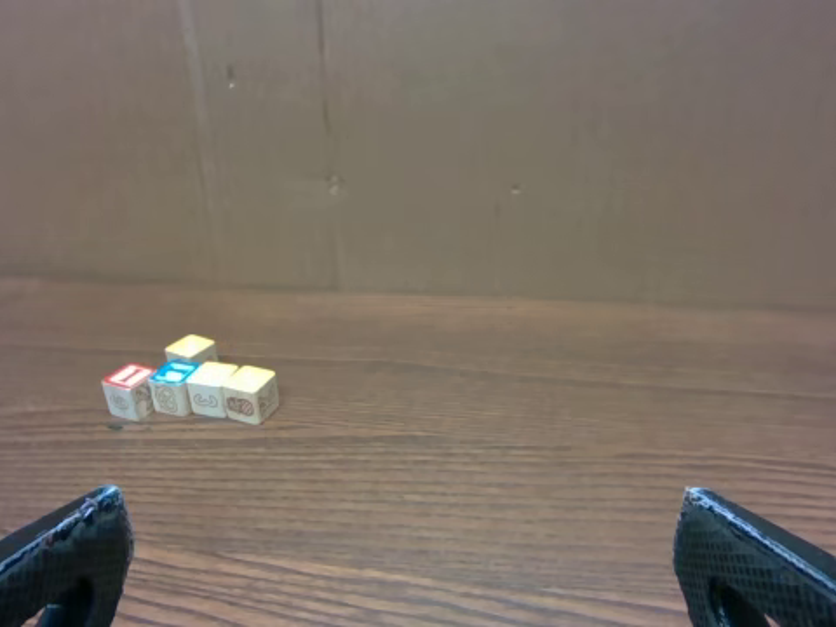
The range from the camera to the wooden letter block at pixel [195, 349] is 471 millimeters.
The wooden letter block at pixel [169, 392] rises 32 millimeters from the work surface.
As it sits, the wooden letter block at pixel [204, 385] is 31 millimeters tall.
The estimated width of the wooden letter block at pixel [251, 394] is 44 millimeters.
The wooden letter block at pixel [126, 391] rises 32 millimeters from the work surface.
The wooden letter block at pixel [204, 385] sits 423 millimeters from the camera.
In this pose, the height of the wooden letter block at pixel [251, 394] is 31 millimeters.
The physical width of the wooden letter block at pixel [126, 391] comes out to 35 millimeters.
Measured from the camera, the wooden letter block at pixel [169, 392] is 429 millimeters away.
